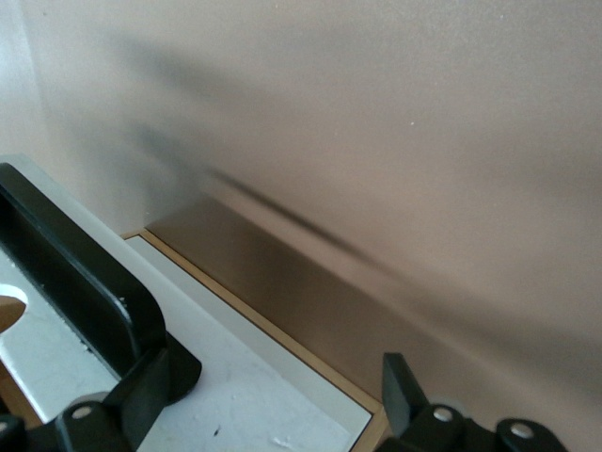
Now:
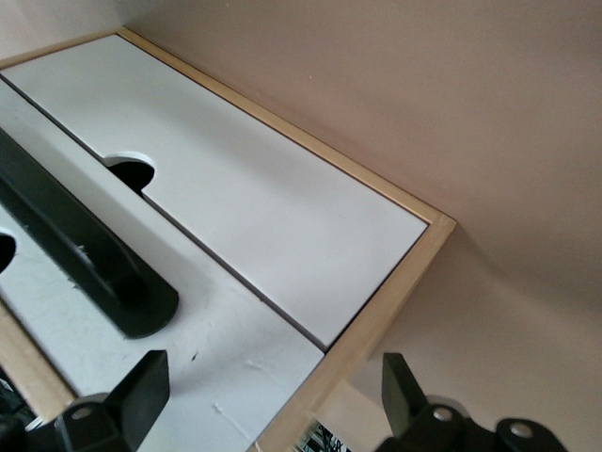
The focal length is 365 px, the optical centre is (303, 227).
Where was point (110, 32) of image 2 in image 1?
[134, 233]
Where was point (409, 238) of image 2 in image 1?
[358, 428]
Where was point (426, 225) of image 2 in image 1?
[370, 416]
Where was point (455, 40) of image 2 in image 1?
[380, 303]
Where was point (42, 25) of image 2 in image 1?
hidden
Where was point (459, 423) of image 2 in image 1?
on the gripper
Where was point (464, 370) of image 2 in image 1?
out of view
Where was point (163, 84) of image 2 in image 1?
[174, 283]
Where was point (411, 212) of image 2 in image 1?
[360, 404]
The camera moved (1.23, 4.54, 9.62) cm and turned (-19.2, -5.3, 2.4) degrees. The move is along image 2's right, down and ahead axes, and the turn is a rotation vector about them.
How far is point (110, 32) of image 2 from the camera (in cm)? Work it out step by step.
Match in image 1: (134, 233)
Lens distortion: small
Without the rotation = (134, 233) rotated by (19.2, 5.3, -2.4) degrees = (164, 115)
Disparity in y = 115 - 32 = 83 px
Pixels from centre = 115 - 227 = -112 px
Depth = (focal length * move down - pixels from centre * move ahead) / disparity = (365 * 4.54 - (-112) * 9.62) / 83 = (1657.1 - (-1077.44)) / 83 = 2734.54 / 83 = 32.9 cm
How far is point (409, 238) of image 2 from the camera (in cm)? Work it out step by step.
Match in image 1: (358, 428)
Lens distortion: small
Without the rotation = (358, 428) rotated by (19.2, 5.3, -2.4) degrees = (390, 288)
Disparity in y = 288 - 238 = 50 px
Pixels from centre = 288 - 227 = 61 px
Depth = (focal length * move down - pixels from centre * move ahead) / disparity = (365 * 4.54 - 61 * 9.62) / 50 = (1657.1 - 586.82) / 50 = 1070.28 / 50 = 21.4 cm
